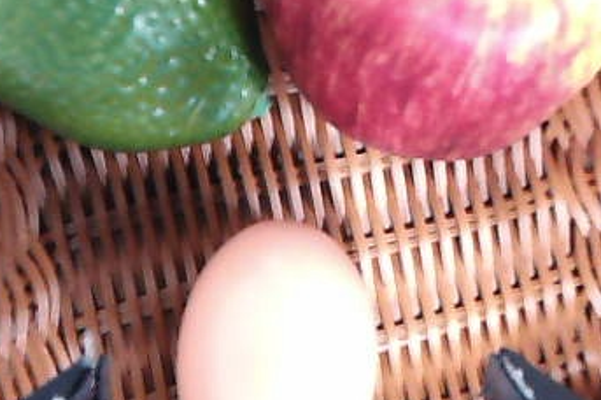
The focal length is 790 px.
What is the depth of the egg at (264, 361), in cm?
16.4
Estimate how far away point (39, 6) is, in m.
0.141
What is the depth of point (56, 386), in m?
0.112
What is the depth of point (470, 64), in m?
0.130
